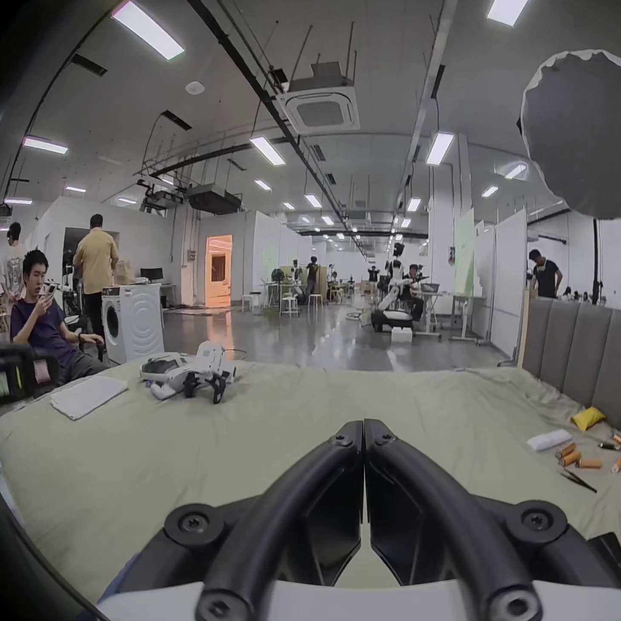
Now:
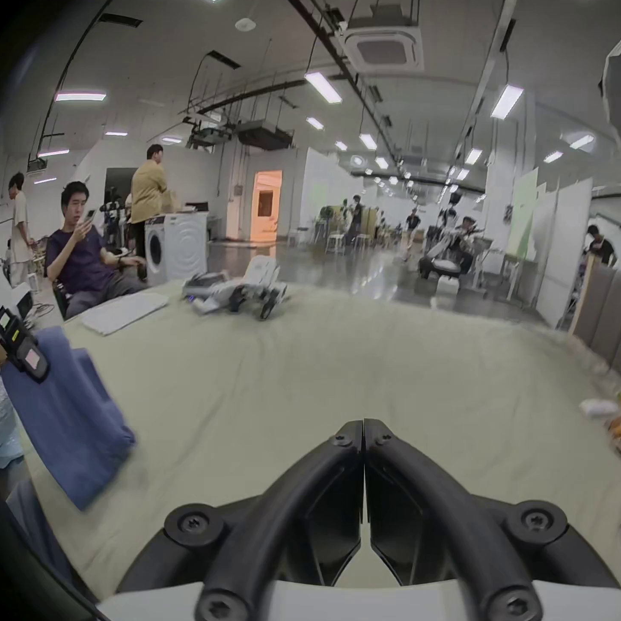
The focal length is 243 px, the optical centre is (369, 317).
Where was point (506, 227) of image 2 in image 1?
[452, 267]
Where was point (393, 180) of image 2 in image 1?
[340, 236]
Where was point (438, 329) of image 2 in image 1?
[382, 392]
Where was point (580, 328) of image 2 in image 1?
[527, 361]
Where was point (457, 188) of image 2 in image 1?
[402, 237]
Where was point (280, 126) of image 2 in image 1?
[228, 189]
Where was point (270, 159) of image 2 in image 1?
[221, 223]
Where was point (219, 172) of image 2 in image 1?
[172, 237]
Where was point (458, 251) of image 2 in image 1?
[408, 298]
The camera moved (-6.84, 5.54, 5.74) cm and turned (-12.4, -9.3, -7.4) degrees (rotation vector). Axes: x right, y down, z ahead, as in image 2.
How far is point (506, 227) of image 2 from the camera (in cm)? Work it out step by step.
Same point in image 1: (452, 267)
Lens distortion: too large to triangulate
Depth ≈ 476.4 cm
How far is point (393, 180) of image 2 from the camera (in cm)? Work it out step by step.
Same point in image 1: (340, 236)
Lens distortion: too large to triangulate
Depth ≈ 634.0 cm
